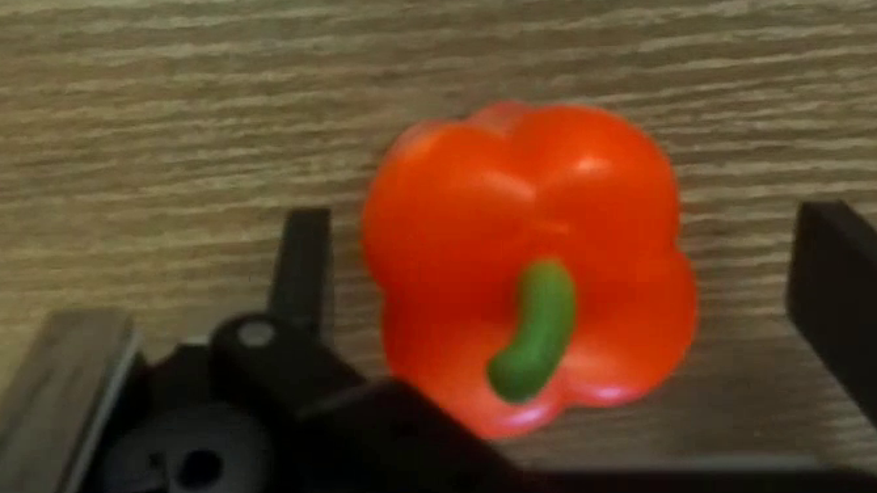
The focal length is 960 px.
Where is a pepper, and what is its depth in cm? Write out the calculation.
Pixel: (528, 265)
Edges: (385, 296), (678, 232)
Apparent size = sqrt((678 - 385)**2 + (296 - 232)**2) = 300 px
True size ~ 4.7 cm
Distance from the camera = focal length * true size / apparent size = 960 * 4.7 / 300 = 15.0 cm
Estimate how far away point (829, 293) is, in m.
0.153
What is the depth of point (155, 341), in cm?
19.8
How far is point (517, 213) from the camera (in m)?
0.144
